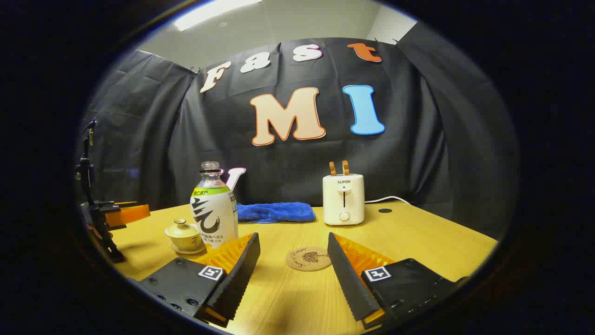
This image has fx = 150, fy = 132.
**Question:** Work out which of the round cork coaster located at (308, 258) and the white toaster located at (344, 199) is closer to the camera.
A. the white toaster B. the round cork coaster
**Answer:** B.

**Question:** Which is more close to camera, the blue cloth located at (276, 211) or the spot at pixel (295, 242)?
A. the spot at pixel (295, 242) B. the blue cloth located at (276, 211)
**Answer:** A.

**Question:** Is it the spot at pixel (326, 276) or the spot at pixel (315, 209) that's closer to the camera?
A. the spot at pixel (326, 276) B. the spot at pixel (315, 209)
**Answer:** A.

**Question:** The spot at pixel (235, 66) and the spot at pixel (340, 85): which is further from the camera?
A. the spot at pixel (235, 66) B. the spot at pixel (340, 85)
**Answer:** A.

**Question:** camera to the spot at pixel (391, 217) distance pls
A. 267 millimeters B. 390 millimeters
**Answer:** B.

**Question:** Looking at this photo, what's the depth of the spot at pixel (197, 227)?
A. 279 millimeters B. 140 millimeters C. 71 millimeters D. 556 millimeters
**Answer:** B.

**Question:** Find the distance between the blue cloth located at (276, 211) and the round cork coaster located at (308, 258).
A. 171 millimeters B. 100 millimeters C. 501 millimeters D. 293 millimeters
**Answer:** D.

